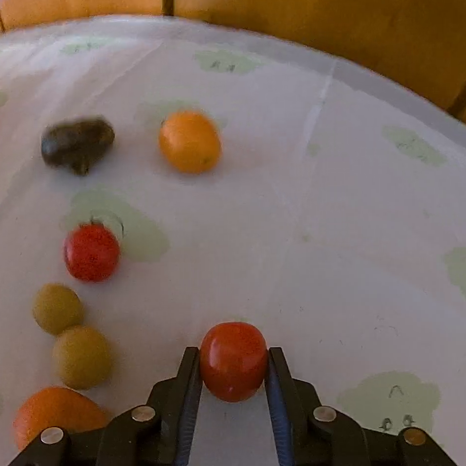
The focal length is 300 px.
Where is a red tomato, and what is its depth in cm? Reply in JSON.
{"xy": [232, 348], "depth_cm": 10.5}
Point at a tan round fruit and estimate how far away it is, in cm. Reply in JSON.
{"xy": [81, 350], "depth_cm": 10.9}
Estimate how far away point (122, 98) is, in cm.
19.4
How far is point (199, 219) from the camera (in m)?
0.159
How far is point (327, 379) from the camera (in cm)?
13.3
